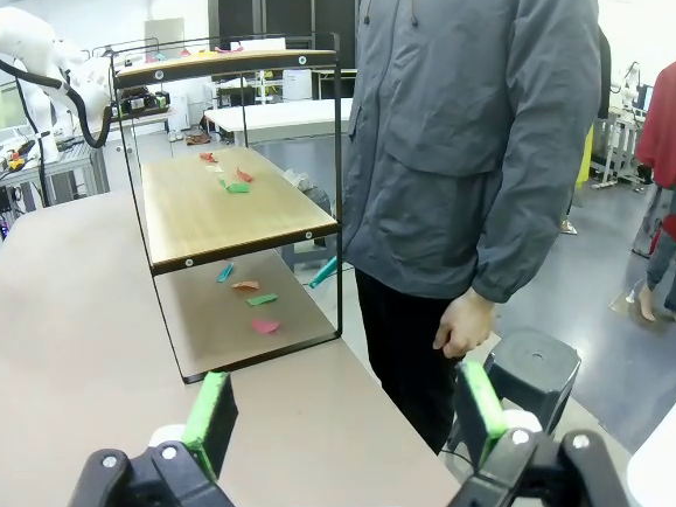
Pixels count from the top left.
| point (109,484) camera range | 77 mm |
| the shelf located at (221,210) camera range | 487 mm |
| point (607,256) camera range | 2315 mm |
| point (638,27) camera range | 3735 mm |
